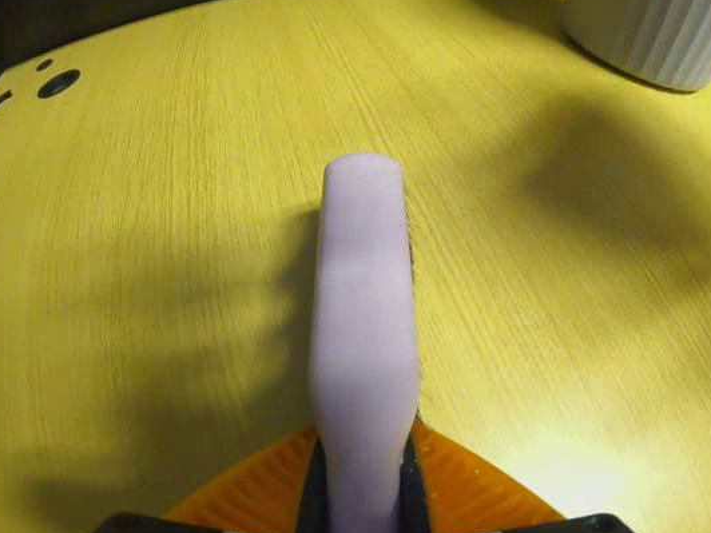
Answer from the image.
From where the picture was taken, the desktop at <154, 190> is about 9.5in away.
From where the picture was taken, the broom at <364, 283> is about 5.1in away.
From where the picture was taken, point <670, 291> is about 7.5in away.
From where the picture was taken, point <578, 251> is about 8.1in away.
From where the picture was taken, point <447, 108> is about 10.5in away.
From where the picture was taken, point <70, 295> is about 8.0in away.
